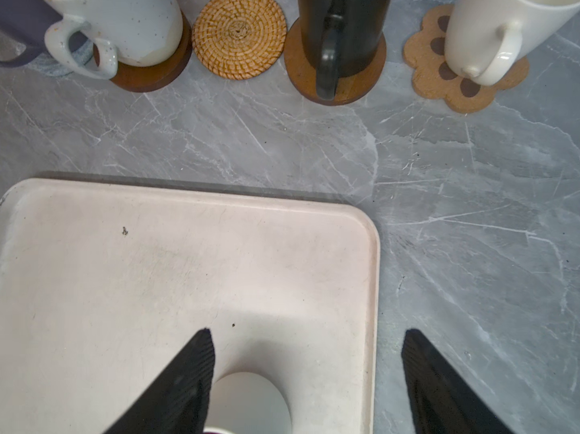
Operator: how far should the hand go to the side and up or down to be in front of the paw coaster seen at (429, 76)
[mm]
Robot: right: 119 and up: 61
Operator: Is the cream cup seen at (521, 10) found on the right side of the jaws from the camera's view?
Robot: yes
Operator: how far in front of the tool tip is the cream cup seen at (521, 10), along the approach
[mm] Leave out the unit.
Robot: 156
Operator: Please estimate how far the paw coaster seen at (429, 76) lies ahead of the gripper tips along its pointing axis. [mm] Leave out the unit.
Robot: 242
